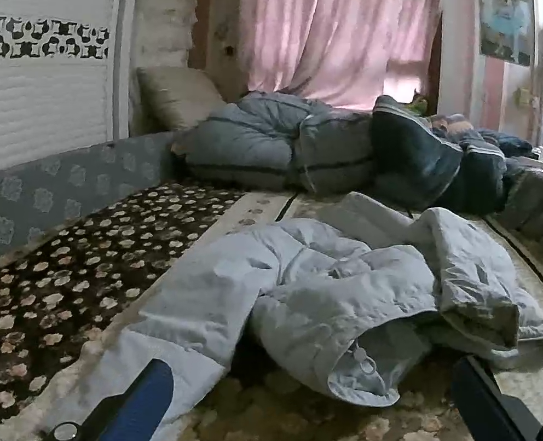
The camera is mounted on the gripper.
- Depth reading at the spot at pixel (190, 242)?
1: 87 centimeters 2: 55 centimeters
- 1
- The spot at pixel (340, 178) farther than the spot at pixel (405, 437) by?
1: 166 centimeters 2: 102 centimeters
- 2
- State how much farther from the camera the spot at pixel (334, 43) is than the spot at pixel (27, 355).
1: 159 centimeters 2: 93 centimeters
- 1
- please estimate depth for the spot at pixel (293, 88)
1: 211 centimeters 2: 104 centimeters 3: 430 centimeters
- 1
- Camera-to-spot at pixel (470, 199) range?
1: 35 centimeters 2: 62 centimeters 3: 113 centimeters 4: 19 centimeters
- 3
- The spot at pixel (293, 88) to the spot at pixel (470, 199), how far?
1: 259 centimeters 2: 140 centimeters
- 2
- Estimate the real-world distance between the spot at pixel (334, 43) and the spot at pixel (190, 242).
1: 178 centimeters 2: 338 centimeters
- 1
